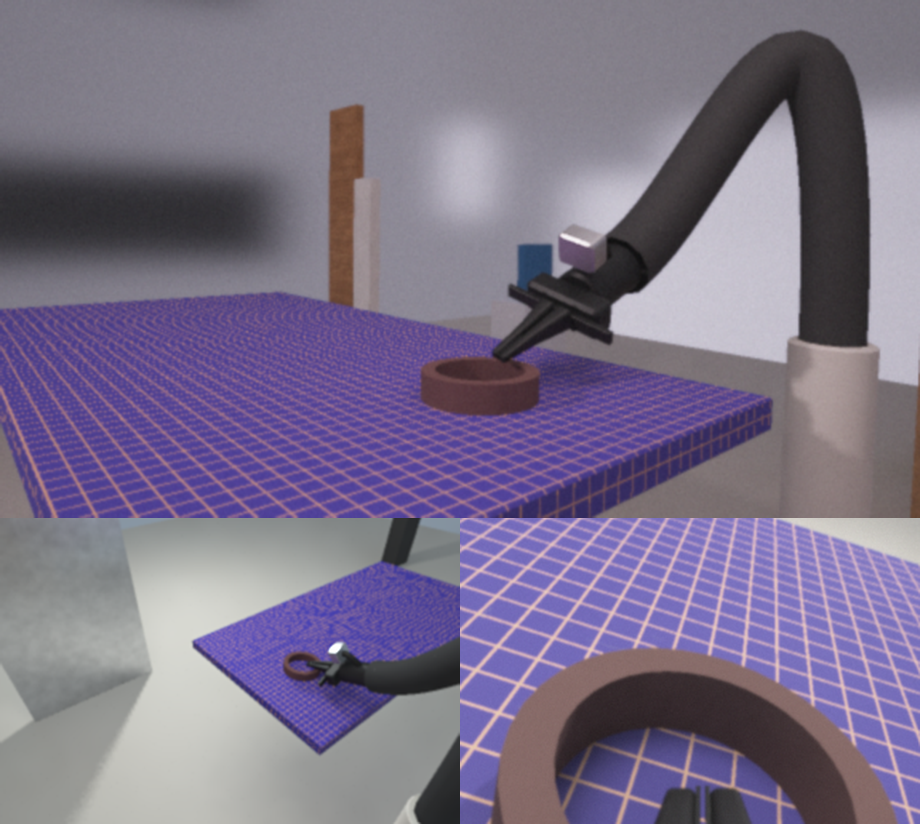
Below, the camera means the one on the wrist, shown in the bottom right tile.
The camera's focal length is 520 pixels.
In the wrist camera image, what side-to-side and up-down translation aligns the tool tip with the roll of tape? Answer in cm.
Right by 0.5 cm, up by 0.1 cm
Still short of the roll of tape after the jaws advance 10 cm straight ahead?
[a] No
[b] Yes
a
